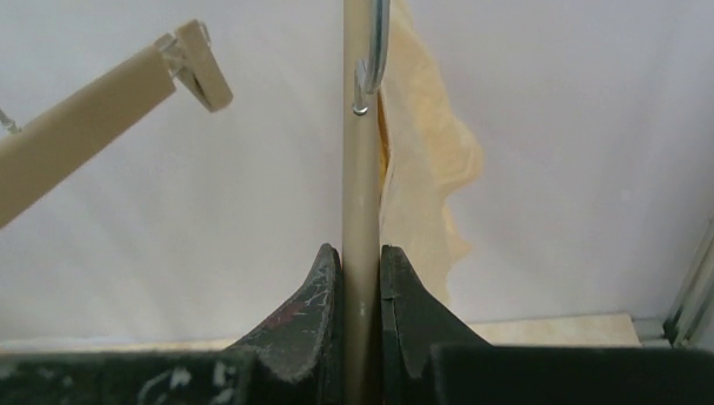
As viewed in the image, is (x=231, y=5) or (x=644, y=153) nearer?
(x=231, y=5)

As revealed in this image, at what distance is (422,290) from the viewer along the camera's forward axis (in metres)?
0.105

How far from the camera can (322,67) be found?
0.424 meters

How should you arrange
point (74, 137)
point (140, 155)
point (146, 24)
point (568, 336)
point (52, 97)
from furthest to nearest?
point (568, 336)
point (140, 155)
point (52, 97)
point (146, 24)
point (74, 137)

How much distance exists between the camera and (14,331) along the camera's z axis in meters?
0.744

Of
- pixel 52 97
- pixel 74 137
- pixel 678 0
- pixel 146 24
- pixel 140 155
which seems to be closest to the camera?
pixel 74 137

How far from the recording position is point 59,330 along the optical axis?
0.739 meters

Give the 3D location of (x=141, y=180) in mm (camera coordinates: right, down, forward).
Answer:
(-218, -22, 527)

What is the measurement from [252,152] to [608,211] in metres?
0.368

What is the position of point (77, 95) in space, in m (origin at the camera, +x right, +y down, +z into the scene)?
(-0.131, -0.050, 0.243)

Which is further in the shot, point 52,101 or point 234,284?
point 234,284

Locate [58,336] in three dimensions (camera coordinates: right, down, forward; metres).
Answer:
(-0.425, 0.190, 0.749)

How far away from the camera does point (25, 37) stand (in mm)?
420

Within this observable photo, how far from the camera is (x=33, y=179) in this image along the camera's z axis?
226 mm

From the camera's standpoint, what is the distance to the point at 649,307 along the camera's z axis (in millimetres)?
626

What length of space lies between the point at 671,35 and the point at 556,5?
0.323 ft

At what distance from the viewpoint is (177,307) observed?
0.686 m

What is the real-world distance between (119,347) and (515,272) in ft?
1.824

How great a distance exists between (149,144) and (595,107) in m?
0.412

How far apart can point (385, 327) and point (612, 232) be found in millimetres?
526

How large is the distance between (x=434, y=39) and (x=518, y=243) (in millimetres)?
262

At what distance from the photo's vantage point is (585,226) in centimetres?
53.3

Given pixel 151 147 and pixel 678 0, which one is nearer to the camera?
pixel 678 0
